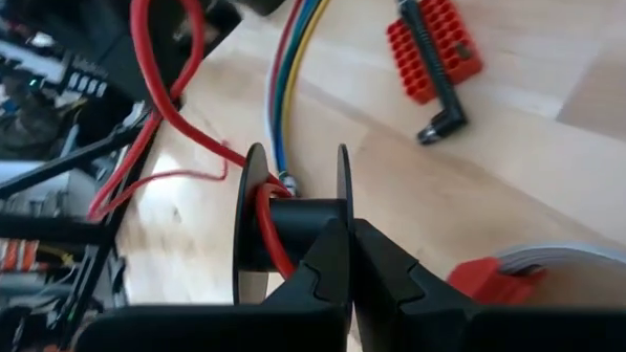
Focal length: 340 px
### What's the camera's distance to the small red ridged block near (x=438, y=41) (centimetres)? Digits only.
20.6

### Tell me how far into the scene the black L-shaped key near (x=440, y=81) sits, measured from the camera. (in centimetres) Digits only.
19.7

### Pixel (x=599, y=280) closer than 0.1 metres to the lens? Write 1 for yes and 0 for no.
0

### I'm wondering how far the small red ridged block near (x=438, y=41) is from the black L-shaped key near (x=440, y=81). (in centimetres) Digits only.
2.9

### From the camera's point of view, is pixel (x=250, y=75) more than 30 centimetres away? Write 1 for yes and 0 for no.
1

